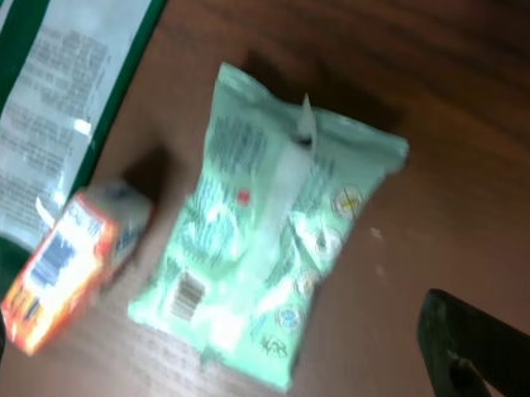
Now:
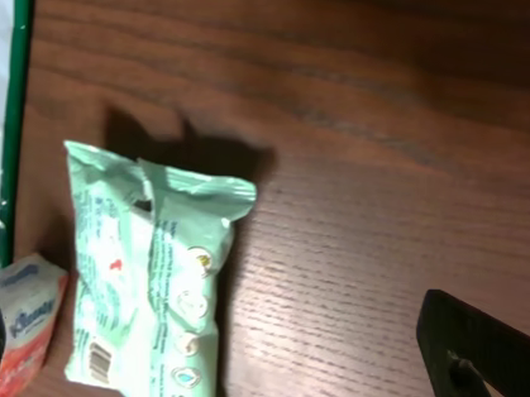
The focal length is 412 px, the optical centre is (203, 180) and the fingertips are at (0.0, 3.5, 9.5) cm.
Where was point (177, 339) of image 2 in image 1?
[298, 274]
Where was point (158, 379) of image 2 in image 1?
[256, 316]
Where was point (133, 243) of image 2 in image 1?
[276, 175]
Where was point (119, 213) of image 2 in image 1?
[268, 143]
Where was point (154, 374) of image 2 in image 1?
[254, 310]
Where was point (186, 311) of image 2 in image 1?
[315, 247]
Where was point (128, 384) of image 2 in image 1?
[215, 321]
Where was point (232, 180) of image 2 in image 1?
[386, 136]
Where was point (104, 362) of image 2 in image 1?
[193, 296]
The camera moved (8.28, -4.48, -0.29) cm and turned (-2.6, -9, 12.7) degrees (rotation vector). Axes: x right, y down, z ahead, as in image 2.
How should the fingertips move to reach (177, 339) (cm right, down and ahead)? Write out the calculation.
Same point in image 1: (298, 274)
Lens distortion: small
Corrected for the turn = (298, 274) rotated by (2.6, 9, -12.7) degrees = (385, 228)
Disparity in x = 385 - 177 = 208 px
Pixels from centre = 385 - 203 = 182 px
Depth = (focal length · move right - pixels from centre · move ahead) / disparity = (412 · 8.28 - 182 · (-0.29)) / 208 = (3411.36 - (-52.78)) / 208 = 3464.14 / 208 = 16.7 cm
Right of the camera = (x - centre x) · depth / focal length = (177 - 203) · 16.7 / 412 = -1.1 cm
Down from the camera = (y - centre y) · depth / focal length = (339 - 180) · 16.7 / 412 = 6.4 cm
Offset = (right, down, depth) - fingertips = (-1.1, 6.4, 16.7) - (0.0, 3.5, 9.5) = (-1.1, 2.9, 7.2) cm
Is that point where the fingertips would close? no
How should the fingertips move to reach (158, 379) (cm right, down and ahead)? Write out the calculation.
Same point in image 1: (256, 316)
Lens distortion: small
Corrected for the turn = (256, 316) rotated by (2.6, 9, -12.7) degrees = (350, 278)
Disparity in x = 350 - 158 = 192 px
Pixels from centre = 350 - 203 = 147 px
Depth = (focal length · move right - pixels from centre · move ahead) / disparity = (412 · 8.28 - 147 · (-0.29)) / 192 = (3411.36 - (-42.63)) / 192 = 3453.99 / 192 = 18.0 cm
Right of the camera = (x - centre x) · depth / focal length = (158 - 203) · 18.0 / 412 = -2.0 cm
Down from the camera = (y - centre y) · depth / focal length = (379 - 180) · 18.0 / 412 = 8.7 cm
Offset = (right, down, depth) - fingertips = (-2.0, 8.7, 18.0) - (0.0, 3.5, 9.5) = (-2.0, 5.2, 8.5) cm
Is that point where the fingertips would close? no
